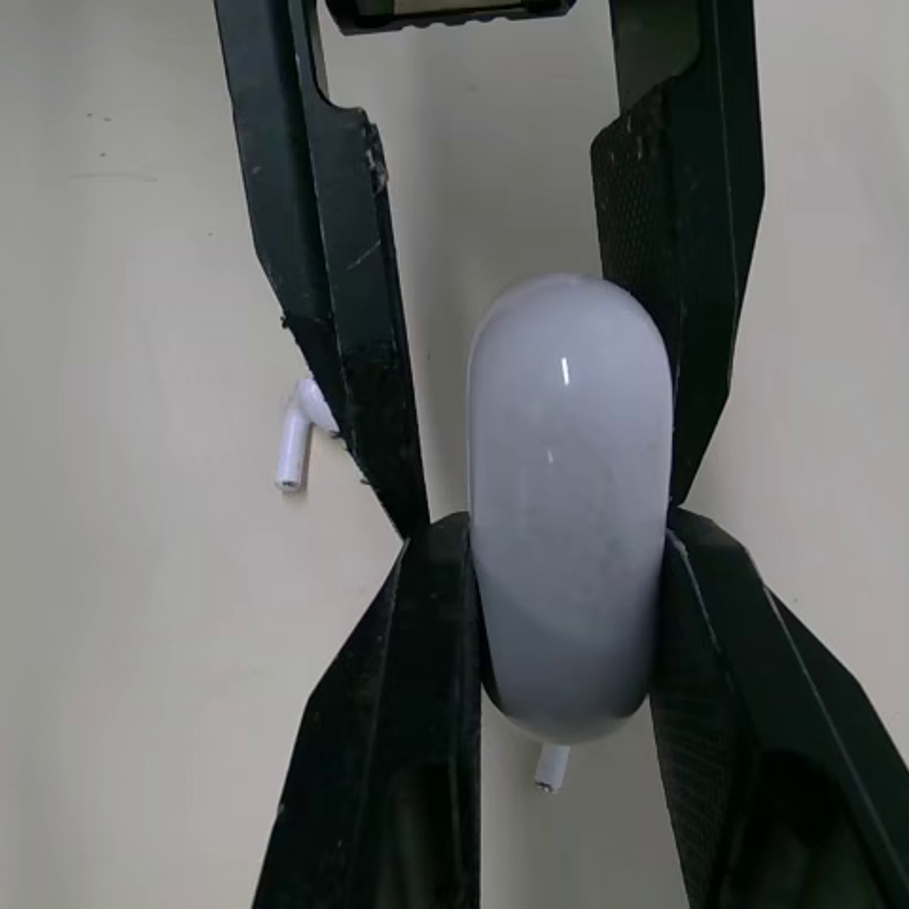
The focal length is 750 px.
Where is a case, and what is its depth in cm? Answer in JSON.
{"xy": [570, 502], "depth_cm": 7.2}
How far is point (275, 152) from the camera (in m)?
0.079
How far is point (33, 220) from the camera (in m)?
0.175
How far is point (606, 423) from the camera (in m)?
0.071
